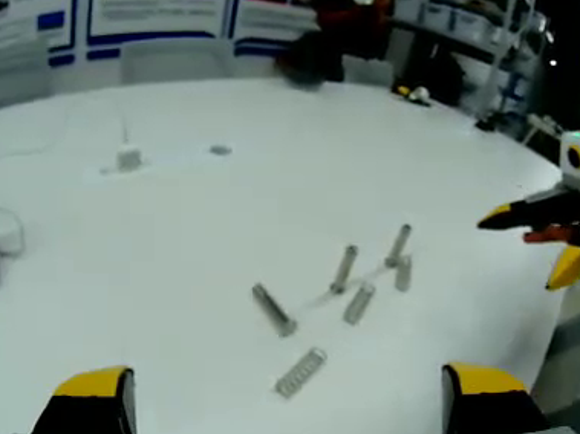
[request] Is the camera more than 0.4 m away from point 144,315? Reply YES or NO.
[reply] NO.
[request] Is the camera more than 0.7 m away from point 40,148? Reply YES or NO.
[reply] NO.
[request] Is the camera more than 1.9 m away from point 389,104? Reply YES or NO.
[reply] NO.
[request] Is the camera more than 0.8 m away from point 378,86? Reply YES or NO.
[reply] YES.
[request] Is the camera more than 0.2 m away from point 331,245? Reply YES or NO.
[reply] YES.
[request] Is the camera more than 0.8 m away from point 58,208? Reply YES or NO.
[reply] NO.
